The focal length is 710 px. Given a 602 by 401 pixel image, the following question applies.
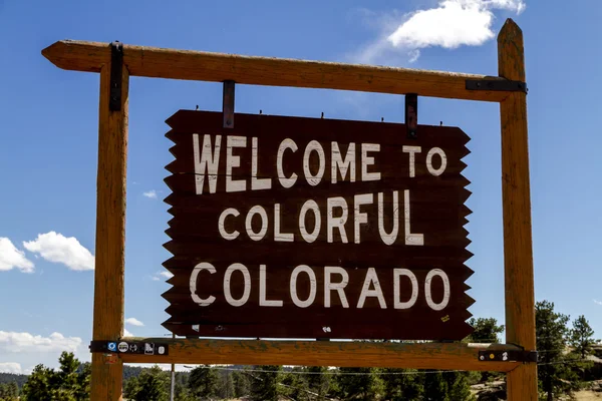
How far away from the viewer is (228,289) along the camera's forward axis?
21.1 feet

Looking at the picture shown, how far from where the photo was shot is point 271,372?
236 ft

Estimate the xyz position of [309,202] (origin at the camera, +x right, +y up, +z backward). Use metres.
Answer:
(0.08, -0.01, -6.63)

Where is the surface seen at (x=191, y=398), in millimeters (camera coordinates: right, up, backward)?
(-11004, -19847, -70625)

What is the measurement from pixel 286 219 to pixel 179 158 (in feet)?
3.76

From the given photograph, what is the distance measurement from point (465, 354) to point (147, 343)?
289 centimetres

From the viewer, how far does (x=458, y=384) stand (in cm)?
5222

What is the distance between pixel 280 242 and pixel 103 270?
1612mm

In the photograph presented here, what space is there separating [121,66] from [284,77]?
5.07ft

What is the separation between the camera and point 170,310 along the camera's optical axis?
250 inches

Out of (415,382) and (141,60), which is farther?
(415,382)

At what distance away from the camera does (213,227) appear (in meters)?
6.52

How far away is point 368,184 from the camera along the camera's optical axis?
22.2 feet

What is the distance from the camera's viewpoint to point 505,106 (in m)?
7.20

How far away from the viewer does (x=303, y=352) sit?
6352 millimetres

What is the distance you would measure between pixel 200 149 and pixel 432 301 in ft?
8.62

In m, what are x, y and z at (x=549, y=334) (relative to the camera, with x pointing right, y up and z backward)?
(20.87, -11.25, -59.25)

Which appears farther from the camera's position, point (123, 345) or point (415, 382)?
point (415, 382)

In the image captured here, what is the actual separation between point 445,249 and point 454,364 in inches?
42.8

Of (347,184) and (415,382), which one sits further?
(415,382)

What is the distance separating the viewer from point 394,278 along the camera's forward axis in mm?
6680
